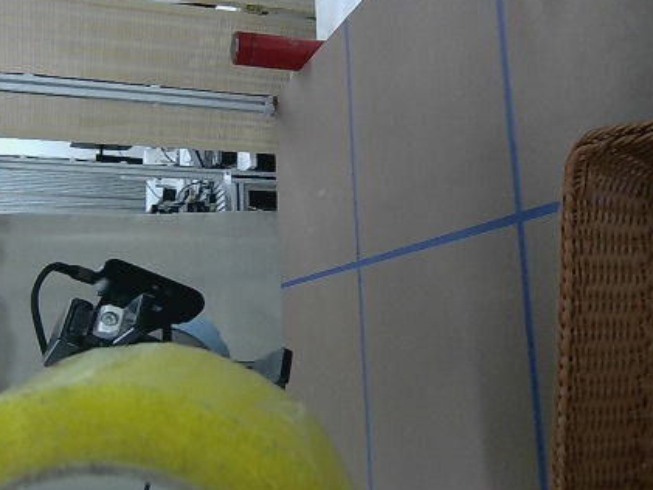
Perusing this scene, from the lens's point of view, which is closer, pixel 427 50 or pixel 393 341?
pixel 427 50

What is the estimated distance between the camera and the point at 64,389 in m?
0.106

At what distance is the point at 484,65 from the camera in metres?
0.795

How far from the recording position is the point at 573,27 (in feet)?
2.178

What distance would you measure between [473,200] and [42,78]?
3.062ft

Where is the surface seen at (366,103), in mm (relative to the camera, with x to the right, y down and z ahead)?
(60, -214, 1083)

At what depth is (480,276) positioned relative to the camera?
80.1 cm

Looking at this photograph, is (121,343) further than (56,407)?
Yes

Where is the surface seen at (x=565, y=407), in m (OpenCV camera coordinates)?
(0.184, 0.125, 0.569)

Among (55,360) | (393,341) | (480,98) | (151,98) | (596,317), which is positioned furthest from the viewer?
(151,98)

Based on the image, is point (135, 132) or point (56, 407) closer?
point (56, 407)

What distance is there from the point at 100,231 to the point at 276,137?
70.4 cm

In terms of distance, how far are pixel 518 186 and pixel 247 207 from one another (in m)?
1.515

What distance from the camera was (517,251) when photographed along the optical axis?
2.426ft

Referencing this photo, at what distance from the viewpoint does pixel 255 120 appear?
2.037 meters

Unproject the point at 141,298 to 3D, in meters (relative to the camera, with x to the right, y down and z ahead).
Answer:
(-0.139, 0.040, 0.530)

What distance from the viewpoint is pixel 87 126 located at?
6.196 feet

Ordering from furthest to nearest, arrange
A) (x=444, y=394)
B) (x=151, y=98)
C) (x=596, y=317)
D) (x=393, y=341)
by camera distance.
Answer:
(x=151, y=98), (x=393, y=341), (x=444, y=394), (x=596, y=317)

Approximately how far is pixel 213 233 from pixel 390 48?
1.144m

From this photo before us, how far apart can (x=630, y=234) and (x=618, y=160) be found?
0.061 m

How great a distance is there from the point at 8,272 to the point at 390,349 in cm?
125.5

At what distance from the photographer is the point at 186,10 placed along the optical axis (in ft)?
6.175

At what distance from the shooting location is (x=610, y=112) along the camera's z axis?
0.620 m
